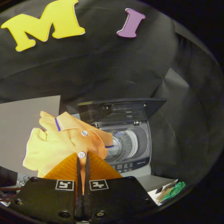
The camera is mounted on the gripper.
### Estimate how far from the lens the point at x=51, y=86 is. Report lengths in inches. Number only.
24.9

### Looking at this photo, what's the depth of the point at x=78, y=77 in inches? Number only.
25.2

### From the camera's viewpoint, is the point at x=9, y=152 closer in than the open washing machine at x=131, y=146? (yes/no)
Yes.

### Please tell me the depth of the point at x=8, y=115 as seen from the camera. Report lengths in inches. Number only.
8.1

